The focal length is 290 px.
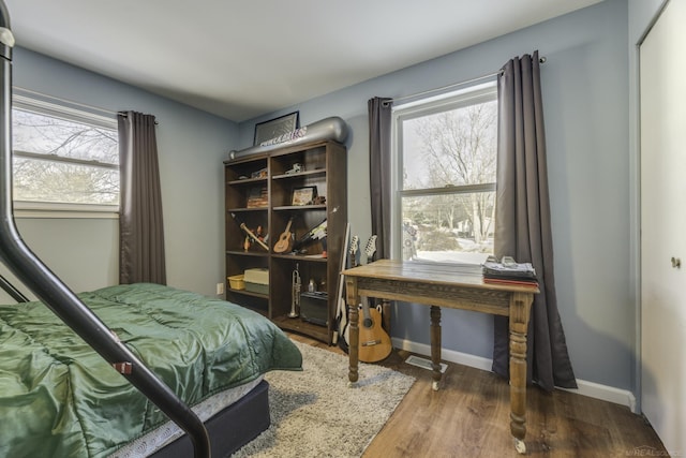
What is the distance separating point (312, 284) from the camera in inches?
115

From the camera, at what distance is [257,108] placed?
323cm

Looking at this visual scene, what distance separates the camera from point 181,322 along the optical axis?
1.42m

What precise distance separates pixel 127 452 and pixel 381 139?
234 cm

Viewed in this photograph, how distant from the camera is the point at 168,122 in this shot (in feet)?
9.66

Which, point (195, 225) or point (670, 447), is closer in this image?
point (670, 447)

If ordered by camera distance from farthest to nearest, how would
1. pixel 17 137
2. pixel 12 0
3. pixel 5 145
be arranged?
pixel 17 137 > pixel 12 0 > pixel 5 145

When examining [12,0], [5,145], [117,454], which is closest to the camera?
[5,145]

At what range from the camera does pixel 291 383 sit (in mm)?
1900

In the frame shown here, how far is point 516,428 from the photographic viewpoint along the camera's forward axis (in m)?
1.34

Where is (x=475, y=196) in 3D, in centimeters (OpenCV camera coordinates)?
(101, -25, 218)

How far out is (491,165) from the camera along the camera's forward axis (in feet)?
6.90

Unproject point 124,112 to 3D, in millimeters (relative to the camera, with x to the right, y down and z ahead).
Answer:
(-1986, -1064, 2596)

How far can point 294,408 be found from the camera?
164cm

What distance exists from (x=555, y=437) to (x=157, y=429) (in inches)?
71.4

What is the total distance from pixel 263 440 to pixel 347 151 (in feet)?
7.44

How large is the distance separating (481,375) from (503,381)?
0.13 metres

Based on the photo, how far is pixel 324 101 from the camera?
289 cm

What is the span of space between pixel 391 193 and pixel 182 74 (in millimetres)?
2091

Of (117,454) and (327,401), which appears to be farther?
(327,401)

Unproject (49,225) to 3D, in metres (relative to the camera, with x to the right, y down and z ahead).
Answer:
(-2.30, -0.03, 2.23)

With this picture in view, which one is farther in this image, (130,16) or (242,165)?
(242,165)

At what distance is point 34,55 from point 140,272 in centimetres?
184
